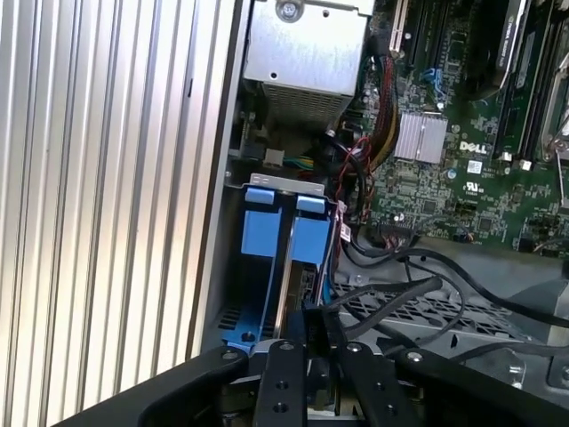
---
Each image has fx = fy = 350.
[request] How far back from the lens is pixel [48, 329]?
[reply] around 0.375 m
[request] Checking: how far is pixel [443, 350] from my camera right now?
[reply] around 0.276 m
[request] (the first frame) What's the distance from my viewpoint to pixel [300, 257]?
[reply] around 0.211 m
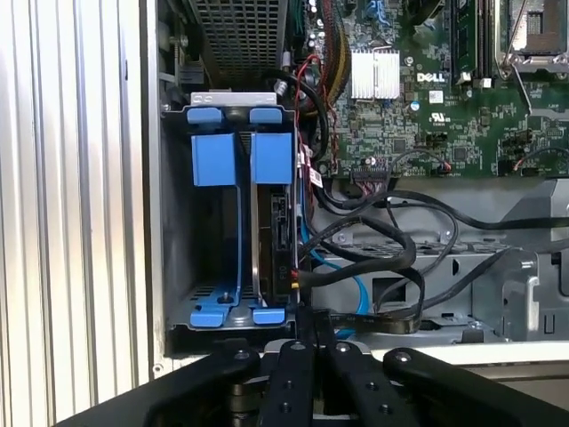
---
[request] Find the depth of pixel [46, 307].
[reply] around 0.325 m
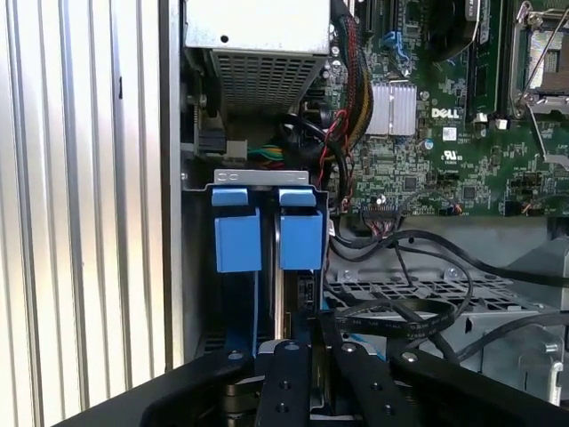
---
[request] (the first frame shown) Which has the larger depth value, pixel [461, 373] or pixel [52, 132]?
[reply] pixel [52, 132]
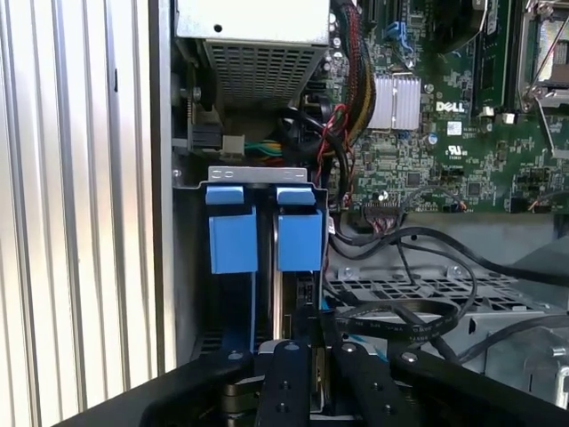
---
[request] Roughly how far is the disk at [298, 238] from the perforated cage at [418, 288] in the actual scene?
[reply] around 0.180 m
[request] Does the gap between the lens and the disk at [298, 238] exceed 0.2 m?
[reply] no
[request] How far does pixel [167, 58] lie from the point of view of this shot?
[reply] around 0.137 m
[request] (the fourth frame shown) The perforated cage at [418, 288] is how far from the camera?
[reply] around 0.296 m
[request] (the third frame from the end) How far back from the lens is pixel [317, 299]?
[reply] around 0.236 m
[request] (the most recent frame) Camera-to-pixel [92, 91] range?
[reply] around 0.289 m
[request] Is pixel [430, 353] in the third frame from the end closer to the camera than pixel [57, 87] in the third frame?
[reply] yes
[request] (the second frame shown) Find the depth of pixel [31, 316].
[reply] around 0.324 m
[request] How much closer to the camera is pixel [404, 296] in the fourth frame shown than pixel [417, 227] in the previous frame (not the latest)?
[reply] 0.051 m
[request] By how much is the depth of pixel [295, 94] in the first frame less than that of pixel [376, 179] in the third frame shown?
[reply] 0.101 m
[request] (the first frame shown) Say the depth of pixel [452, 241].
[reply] around 0.356 m
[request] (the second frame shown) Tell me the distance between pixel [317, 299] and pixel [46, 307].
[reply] around 0.261 m
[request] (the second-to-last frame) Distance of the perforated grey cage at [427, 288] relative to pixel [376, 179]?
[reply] around 0.105 m
